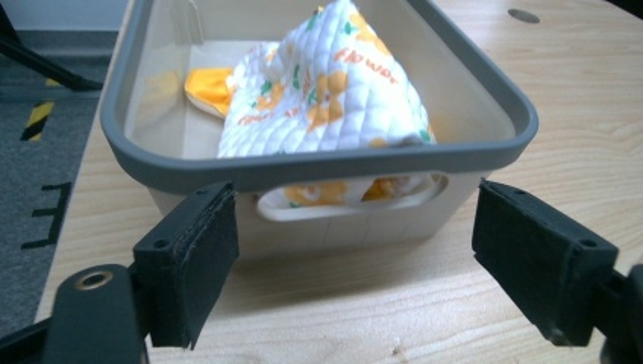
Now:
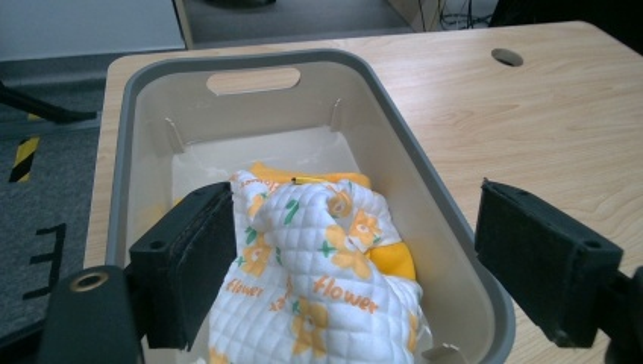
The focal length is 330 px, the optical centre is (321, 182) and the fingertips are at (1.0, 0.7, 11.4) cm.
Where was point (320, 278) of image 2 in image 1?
[341, 49]
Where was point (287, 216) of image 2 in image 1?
[308, 25]
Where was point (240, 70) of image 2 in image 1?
out of view
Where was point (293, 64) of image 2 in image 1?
out of view
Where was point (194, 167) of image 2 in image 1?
[213, 57]
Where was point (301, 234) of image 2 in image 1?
[322, 28]
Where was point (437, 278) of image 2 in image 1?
[451, 119]
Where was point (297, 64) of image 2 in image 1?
out of view
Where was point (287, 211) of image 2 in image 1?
[308, 23]
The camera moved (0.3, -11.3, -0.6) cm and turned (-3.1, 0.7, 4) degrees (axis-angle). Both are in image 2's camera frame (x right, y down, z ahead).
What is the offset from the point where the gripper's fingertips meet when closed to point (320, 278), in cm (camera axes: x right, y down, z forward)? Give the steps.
In image 1: (341, 49)
Lens distortion: small
Without the rotation = (341, 49) rotated by (3.1, -0.7, -4) degrees = (327, 27)
Disparity in y = 27 - 278 = -251 px
Pixels from centre = 27 - 182 = -155 px
Depth = (focal length * move down - pixels from centre * move ahead) / disparity = (330 * (-11.3) - (-155) * (-0.6)) / (-251) = (-3729 - 93) / (-251) = -3822 / (-251) = 15.2 cm
Right of the camera = (x - centre x) * depth / focal length = (320 - 321) * 15.2 / 330 = 0.0 cm
Down from the camera = (y - centre y) * depth / focal length = (278 - 182) * 15.2 / 330 = 4.4 cm
Offset = (right, down, depth) - fingertips = (0.0, 4.4, 15.2) - (1.0, 0.7, 11.4) = (-1.0, 3.7, 3.8) cm
Between the fingers? no
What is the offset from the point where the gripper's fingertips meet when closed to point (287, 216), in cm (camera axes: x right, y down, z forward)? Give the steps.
In image 1: (308, 25)
Lens distortion: small
Without the rotation = (308, 25) rotated by (3.1, -0.7, -4) degrees = (292, 4)
Disparity in y = 4 - 216 = -212 px
Pixels from centre = 4 - 182 = -178 px
Depth = (focal length * move down - pixels from centre * move ahead) / disparity = (330 * (-11.3) - (-178) * (-0.6)) / (-212) = (-3729 - 106.8) / (-212) = -3835.8 / (-212) = 18.1 cm
Right of the camera = (x - centre x) * depth / focal length = (287 - 321) * 18.1 / 330 = -1.9 cm
Down from the camera = (y - centre y) * depth / focal length = (216 - 182) * 18.1 / 330 = 1.9 cm
Offset = (right, down, depth) - fingertips = (-1.9, 1.9, 18.1) - (1.0, 0.7, 11.4) = (-2.9, 1.2, 6.7) cm
Between the fingers? no
